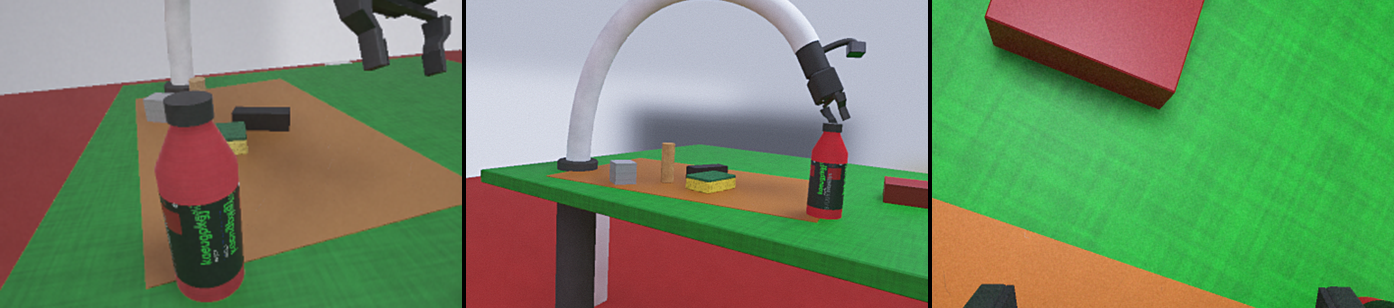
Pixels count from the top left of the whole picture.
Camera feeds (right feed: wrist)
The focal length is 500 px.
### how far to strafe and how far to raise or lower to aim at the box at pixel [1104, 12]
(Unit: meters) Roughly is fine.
Translate 0.03 metres left and 0.07 metres up.

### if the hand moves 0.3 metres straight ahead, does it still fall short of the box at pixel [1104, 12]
nope

